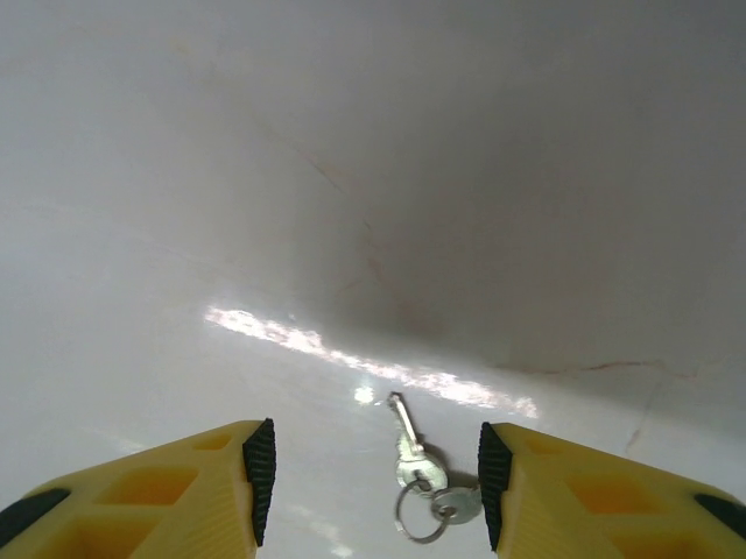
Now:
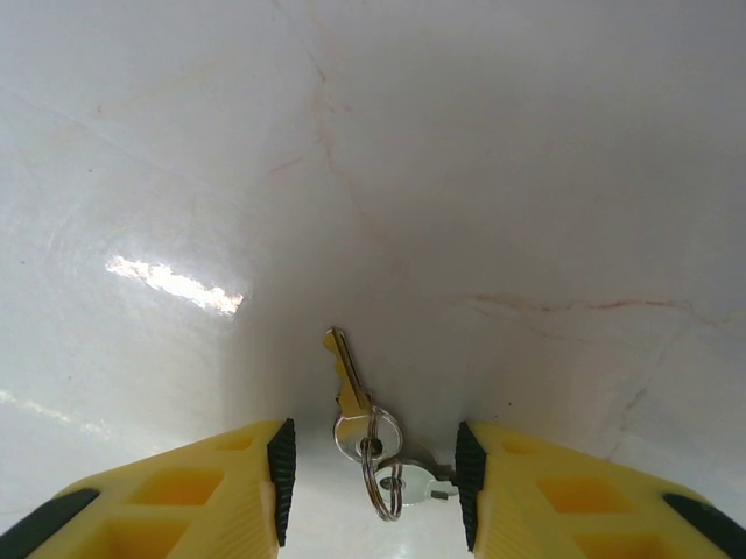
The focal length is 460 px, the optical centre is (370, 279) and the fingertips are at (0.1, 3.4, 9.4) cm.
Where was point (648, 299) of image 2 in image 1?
[627, 362]
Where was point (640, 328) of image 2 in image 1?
[625, 384]
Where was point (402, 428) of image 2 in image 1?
[446, 466]
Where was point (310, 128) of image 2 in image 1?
[363, 260]
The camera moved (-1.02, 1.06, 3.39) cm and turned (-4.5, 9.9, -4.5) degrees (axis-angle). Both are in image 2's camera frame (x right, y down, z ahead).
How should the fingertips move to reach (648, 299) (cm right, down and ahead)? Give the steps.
Same point in image 1: (627, 362)
Lens distortion: small
With the camera's turn undone = (627, 362) rotated by (4.5, -9.9, 4.5) degrees = (524, 336)
Shift in x = 524 − 648 = -124 px
Pixels from centre = 524 − 370 = 154 px
Depth = (focal length × move right − pixels from centre × move ahead) ÷ shift = (460 × (-1.02) − 154 × 3.39) ÷ (-124) = (-469.2 − 522.06) ÷ (-124) = -991.26 ÷ (-124) = 8.0 cm
Right of the camera = (x − centre x) × depth ÷ focal length = (648 − 370) × 8.0 ÷ 460 = 4.8 cm
Down from the camera = (y − centre y) × depth ÷ focal length = (299 − 279) × 8.0 ÷ 460 = 0.3 cm
From the fingertips = (right, down, depth) − fingertips = (4.8, 0.3, 8.0) − (0.1, 3.4, 9.4) = (4.7, -3.1, -1.4) cm
Is that point where the fingertips would close? no
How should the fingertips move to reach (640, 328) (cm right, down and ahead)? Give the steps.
Same point in image 1: (625, 384)
Lens distortion: small
With the camera's turn undone = (625, 384) rotated by (4.5, -9.9, 4.5) degrees = (520, 355)
Shift in x = 520 − 640 = -120 px
Pixels from centre = 520 − 370 = 150 px
Depth = (focal length × move right − pixels from centre × move ahead) ÷ shift = (460 × (-1.02) − 150 × 3.39) ÷ (-120) = (-469.2 − 508.5) ÷ (-120) = -977.7 ÷ (-120) = 8.1 cm
Right of the camera = (x − centre x) × depth ÷ focal length = (640 − 370) × 8.1 ÷ 460 = 4.8 cm
Down from the camera = (y − centre y) × depth ÷ focal length = (328 − 279) × 8.1 ÷ 460 = 0.9 cm
From the fingertips = (right, down, depth) − fingertips = (4.8, 0.9, 8.1) − (0.1, 3.4, 9.4) = (4.7, -2.5, -1.3) cm
Is that point where the fingertips would close? no
